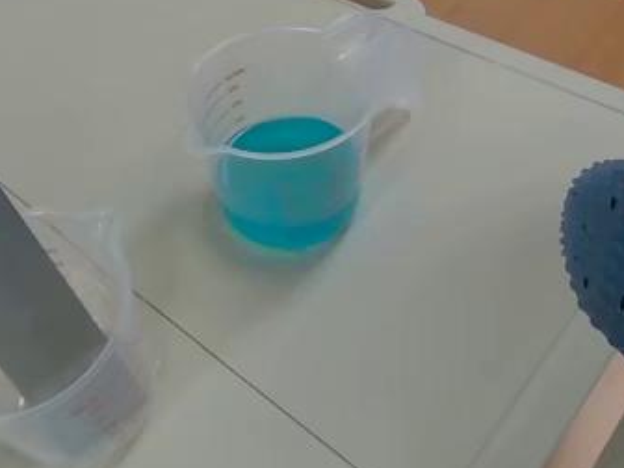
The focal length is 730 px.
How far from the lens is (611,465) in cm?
125.6

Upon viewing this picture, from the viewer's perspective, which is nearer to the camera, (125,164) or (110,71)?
(125,164)

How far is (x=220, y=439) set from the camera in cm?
33.7

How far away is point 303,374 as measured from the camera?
1.160 feet

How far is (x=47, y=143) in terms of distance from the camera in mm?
452

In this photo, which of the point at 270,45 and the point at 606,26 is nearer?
the point at 270,45

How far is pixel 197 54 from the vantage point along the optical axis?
1.616 feet

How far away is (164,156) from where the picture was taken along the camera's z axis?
44.0 cm

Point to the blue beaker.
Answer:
[283,164]

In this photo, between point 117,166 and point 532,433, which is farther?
point 117,166

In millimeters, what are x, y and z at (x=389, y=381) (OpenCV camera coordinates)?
(34, 67, 350)

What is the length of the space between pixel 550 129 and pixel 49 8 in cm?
37.2

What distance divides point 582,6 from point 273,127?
55.1 centimetres

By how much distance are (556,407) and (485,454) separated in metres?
0.038

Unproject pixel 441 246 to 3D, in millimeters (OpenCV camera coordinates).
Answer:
(65, 5, 391)

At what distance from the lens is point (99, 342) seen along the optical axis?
330 millimetres

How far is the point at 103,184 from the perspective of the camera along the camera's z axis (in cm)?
43.0

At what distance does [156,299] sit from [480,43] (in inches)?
10.40

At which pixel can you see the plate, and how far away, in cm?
(26, 286), 31.0 cm
